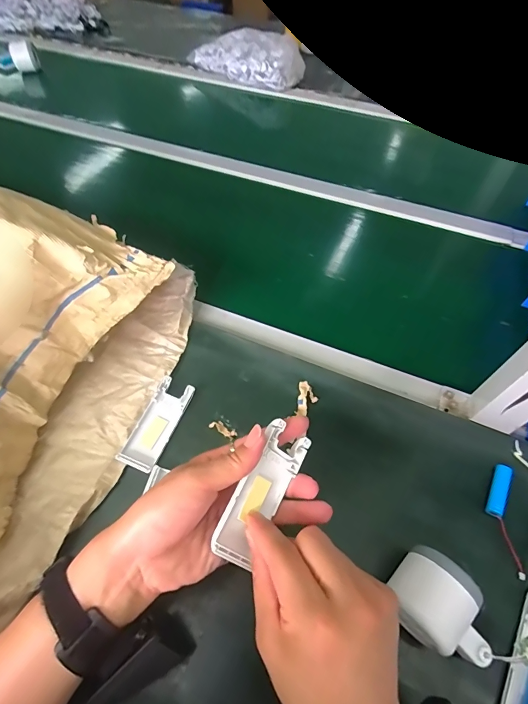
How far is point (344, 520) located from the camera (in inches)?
15.03

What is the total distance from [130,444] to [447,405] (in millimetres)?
352

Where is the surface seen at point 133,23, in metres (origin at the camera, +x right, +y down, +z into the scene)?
(-0.427, -1.072, 1.218)

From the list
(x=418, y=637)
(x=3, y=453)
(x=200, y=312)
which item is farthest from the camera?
(x=200, y=312)

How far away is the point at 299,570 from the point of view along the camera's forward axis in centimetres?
21.5

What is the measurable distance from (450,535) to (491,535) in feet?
0.118

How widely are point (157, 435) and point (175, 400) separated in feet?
0.144

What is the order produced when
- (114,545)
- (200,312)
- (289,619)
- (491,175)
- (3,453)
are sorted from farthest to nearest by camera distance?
(491,175)
(200,312)
(3,453)
(114,545)
(289,619)

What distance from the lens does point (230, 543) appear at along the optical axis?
0.858 feet

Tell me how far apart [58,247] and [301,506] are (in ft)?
1.050

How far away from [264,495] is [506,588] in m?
0.244

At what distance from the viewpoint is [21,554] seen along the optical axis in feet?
1.068

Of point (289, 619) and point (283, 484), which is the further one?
point (283, 484)

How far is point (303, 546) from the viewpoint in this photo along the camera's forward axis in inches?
9.05

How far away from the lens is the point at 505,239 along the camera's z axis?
61.3cm

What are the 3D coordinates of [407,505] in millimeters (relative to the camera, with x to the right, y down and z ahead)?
(147, 159, 387)

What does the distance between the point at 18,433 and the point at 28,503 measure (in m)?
0.070

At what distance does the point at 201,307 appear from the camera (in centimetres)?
50.5

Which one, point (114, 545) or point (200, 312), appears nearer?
point (114, 545)

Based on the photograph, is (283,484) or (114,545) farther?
(283,484)

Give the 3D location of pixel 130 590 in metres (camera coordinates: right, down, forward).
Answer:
(-0.092, 0.164, 0.251)

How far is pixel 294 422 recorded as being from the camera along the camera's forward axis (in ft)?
0.964

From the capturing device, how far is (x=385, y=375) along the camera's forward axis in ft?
1.480
